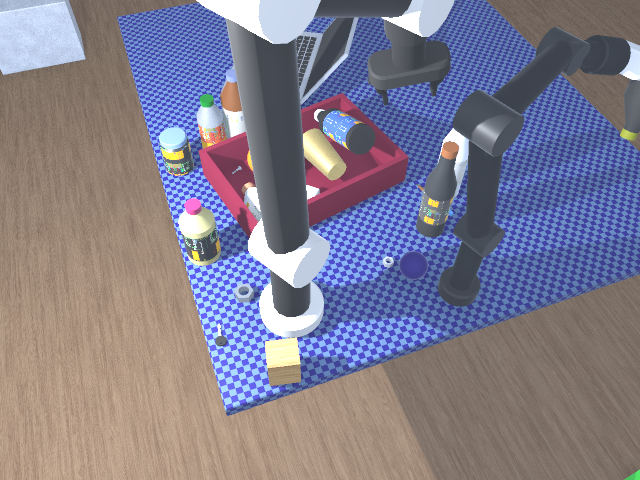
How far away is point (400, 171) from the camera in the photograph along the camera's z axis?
126.9 cm

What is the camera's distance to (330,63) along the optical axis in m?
1.386

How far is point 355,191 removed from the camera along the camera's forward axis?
1.224 metres

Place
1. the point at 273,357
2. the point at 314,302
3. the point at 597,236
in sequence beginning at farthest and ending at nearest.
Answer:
the point at 597,236 > the point at 314,302 > the point at 273,357

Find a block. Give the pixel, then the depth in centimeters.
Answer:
(283, 361), 95.0 centimeters

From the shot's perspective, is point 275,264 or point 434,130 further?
point 434,130

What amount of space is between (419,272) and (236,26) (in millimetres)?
663

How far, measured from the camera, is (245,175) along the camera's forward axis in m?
1.306

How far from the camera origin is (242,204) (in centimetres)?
115.7

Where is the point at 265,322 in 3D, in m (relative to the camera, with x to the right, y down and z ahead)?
(-0.101, 0.153, 1.056)

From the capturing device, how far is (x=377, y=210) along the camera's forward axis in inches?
49.24

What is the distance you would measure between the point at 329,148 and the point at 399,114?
0.284m

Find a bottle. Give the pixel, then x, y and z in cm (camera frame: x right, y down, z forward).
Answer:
(199, 233), at (-22.6, -1.2, 107.3)

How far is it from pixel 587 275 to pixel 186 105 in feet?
3.348

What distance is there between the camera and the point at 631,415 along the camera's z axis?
1.700 m

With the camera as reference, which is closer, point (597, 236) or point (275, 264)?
point (275, 264)

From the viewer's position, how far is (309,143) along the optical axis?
1273 mm

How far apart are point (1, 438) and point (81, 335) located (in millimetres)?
361

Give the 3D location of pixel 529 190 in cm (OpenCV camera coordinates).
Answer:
(47.5, -11.2, 129.4)
